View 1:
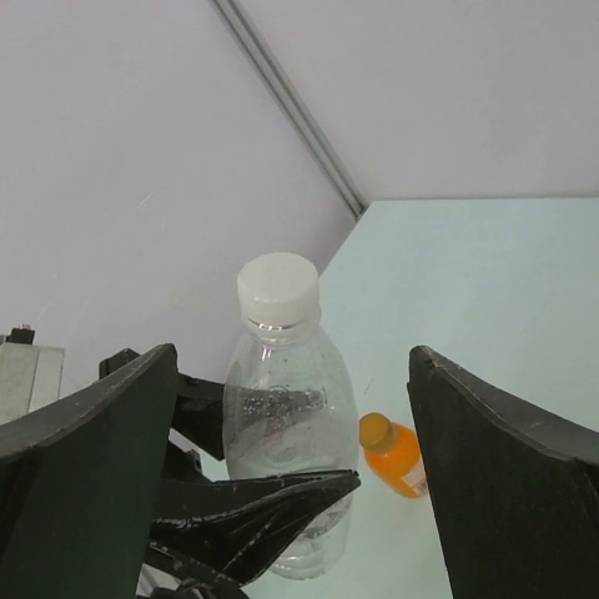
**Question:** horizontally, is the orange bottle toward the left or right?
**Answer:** right

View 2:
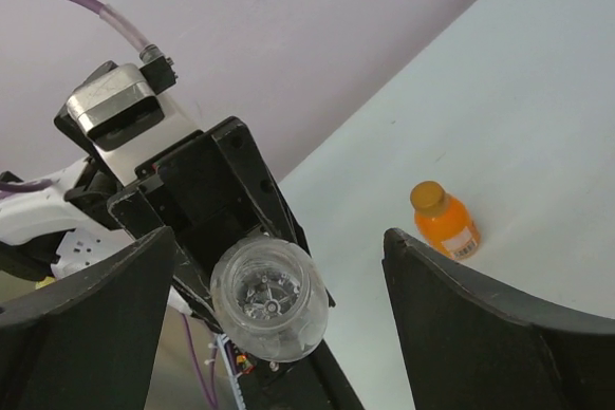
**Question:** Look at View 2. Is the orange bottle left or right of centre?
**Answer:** right

